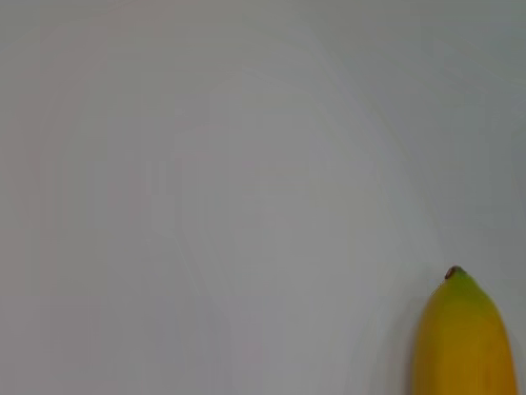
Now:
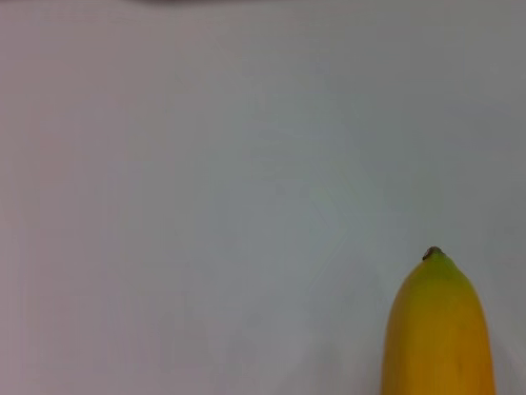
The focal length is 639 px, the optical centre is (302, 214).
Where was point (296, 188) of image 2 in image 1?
[316, 113]
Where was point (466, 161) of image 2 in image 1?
[487, 84]
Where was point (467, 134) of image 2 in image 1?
[488, 57]
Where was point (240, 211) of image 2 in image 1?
[262, 136]
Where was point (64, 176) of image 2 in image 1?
[84, 105]
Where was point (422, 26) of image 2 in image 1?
out of view
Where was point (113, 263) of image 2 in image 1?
[138, 187]
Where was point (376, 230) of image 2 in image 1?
[398, 152]
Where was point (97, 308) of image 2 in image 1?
[126, 229]
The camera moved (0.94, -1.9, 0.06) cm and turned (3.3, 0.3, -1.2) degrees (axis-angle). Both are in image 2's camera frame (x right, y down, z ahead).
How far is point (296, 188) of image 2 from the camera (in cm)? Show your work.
In image 1: (316, 113)
Lens distortion: small
With the camera's turn undone = (316, 113) rotated by (-3.3, -0.3, 1.2) degrees = (314, 151)
Shift in y = 151 - 188 = -37 px
Pixels from centre = 151 - 214 = -63 px
Depth = (focal length × move down - pixels from centre × move ahead) / shift = (639 × (-1.9) - (-63) × 0.06) / (-37) = (-1214.1 - (-3.78)) / (-37) = -1210.32 / (-37) = 32.7 cm
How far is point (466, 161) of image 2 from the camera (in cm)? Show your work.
In image 1: (487, 84)
Lens distortion: small
With the camera's turn undone = (487, 84) rotated by (-3.3, -0.3, 1.2) degrees = (484, 126)
Shift in y = 126 - 161 = -35 px
Pixels from centre = 126 - 214 = -88 px
Depth = (focal length × move down - pixels from centre × move ahead) / shift = (639 × (-1.9) - (-88) × 0.06) / (-35) = (-1214.1 - (-5.28)) / (-35) = -1208.82 / (-35) = 34.5 cm
